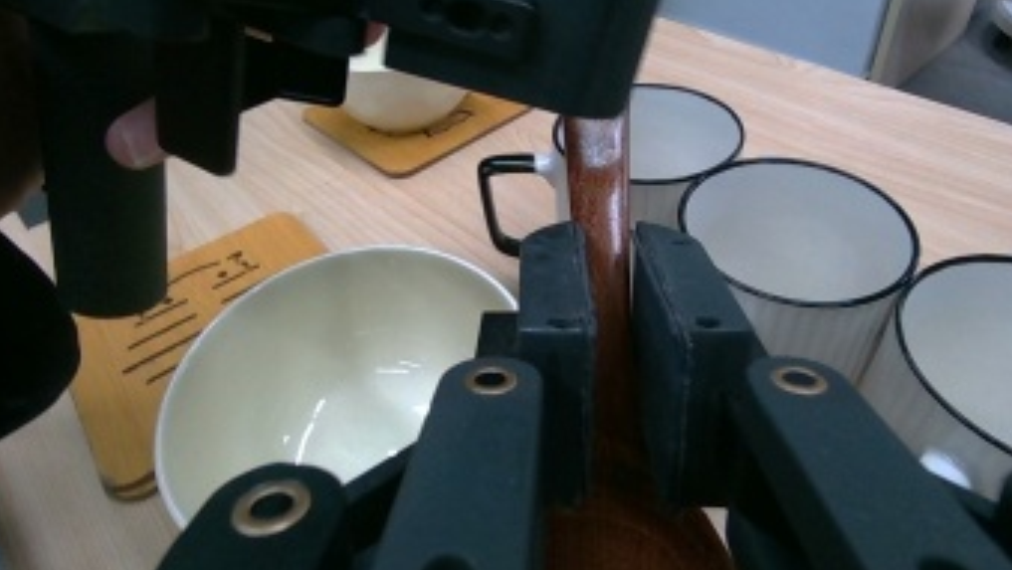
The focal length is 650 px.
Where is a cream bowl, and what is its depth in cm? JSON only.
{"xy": [305, 377], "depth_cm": 25.5}
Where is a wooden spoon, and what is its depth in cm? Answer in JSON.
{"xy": [631, 544], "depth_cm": 8.1}
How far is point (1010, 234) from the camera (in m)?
0.374
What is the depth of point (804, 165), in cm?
27.3
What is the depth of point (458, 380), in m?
0.068
